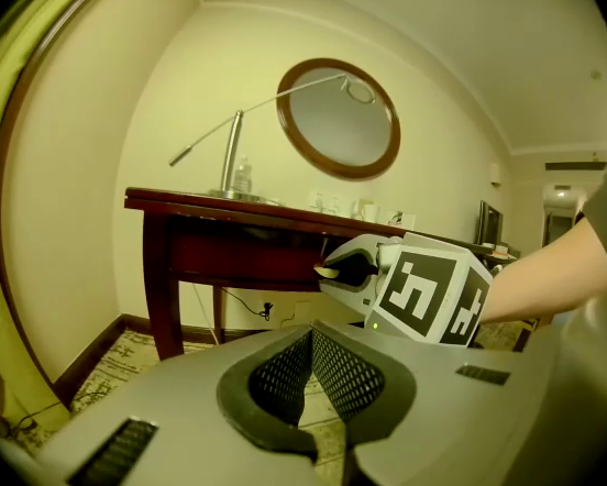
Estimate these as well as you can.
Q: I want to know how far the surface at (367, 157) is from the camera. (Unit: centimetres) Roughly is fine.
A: 86
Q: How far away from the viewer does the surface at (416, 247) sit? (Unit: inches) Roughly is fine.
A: 5
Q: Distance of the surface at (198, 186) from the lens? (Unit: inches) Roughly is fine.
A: 26
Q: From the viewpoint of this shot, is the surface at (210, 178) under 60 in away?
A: yes
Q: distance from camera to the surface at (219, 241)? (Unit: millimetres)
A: 222
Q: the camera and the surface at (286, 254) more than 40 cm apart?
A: no
